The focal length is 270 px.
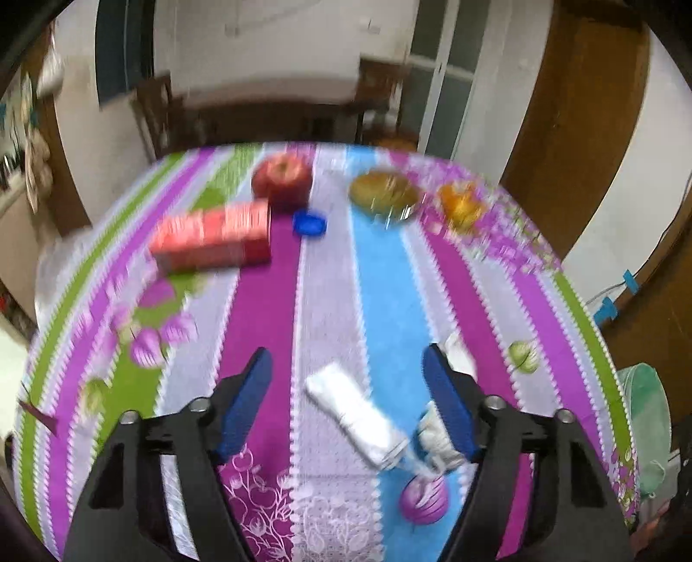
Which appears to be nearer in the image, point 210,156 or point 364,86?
point 210,156

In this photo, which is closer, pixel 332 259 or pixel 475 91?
pixel 332 259

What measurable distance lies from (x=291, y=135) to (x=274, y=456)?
1.26 meters

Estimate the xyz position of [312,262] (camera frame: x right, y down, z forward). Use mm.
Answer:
(-38, -25, 278)

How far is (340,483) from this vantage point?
0.474 ft

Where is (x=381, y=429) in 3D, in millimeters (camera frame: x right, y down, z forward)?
(21, 92, 152)

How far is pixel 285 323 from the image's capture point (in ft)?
0.74

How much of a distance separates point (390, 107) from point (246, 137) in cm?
136.4

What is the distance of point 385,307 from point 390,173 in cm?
20.6

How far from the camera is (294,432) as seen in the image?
16.7 centimetres

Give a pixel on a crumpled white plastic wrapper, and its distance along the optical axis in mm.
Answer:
(359,414), 161 mm

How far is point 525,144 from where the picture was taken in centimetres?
147.6

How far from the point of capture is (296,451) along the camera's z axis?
15.7 centimetres

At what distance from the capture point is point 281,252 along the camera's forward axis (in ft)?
0.93

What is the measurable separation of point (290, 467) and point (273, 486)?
0.02 metres

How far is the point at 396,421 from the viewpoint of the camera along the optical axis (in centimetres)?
17.9

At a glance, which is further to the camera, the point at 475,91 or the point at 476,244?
the point at 475,91

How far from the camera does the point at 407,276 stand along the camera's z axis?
0.28m
